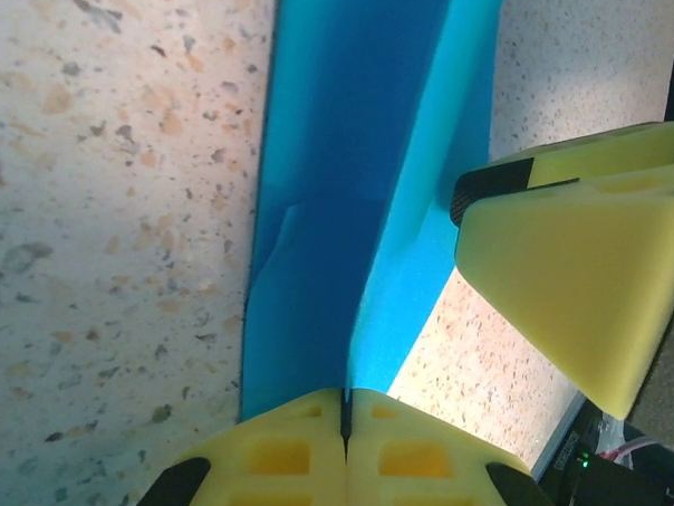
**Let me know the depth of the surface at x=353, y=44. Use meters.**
Depth: 0.095m.

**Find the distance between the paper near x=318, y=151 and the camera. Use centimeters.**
9.4cm or so.

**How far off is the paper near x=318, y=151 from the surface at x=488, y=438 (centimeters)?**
Close to 18.1cm.

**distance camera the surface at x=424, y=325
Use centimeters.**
The depth is 14.5cm.

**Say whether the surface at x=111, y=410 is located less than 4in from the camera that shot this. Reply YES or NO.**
YES

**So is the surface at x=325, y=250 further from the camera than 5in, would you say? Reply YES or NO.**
NO

